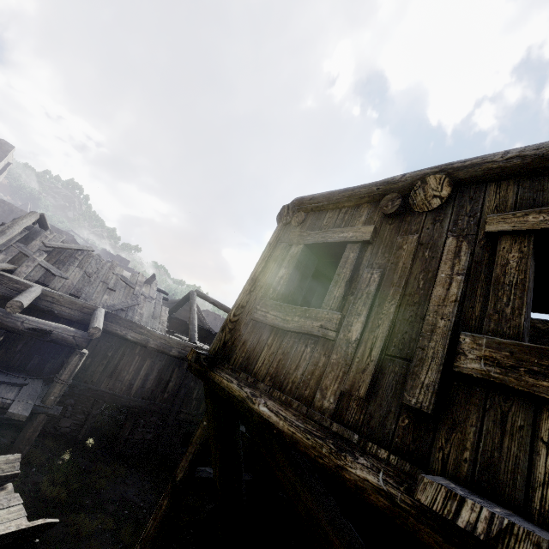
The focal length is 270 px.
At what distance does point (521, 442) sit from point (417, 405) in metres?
0.55

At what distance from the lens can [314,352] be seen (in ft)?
9.27

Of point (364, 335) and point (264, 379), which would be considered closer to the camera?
point (364, 335)

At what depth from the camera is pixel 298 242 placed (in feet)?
12.9

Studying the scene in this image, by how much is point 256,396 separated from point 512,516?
2.05 m

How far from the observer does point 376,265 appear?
2947 mm

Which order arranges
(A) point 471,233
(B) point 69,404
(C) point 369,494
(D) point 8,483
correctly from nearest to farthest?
(C) point 369,494 → (A) point 471,233 → (D) point 8,483 → (B) point 69,404

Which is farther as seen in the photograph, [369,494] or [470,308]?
[470,308]

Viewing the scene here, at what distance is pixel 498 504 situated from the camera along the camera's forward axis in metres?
1.47

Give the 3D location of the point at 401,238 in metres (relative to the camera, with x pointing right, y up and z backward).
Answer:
(1.33, 0.37, -2.87)

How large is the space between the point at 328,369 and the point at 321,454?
2.23 ft

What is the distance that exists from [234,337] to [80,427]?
11.3 m

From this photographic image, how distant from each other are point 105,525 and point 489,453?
10.9 metres

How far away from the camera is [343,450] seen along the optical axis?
207 cm

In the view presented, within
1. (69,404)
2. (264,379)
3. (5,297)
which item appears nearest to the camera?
(264,379)

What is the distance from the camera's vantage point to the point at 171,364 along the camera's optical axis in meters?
13.1

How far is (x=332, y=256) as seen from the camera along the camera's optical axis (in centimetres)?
384

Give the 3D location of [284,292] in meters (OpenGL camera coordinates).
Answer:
(0.13, -0.24, -3.63)

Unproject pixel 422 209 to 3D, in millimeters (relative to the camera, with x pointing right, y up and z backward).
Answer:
(1568, 686, -2908)

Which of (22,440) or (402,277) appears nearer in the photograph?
(402,277)

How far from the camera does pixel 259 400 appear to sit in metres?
2.80

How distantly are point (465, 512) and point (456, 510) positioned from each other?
0.11 feet

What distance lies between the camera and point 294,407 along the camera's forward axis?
250 centimetres
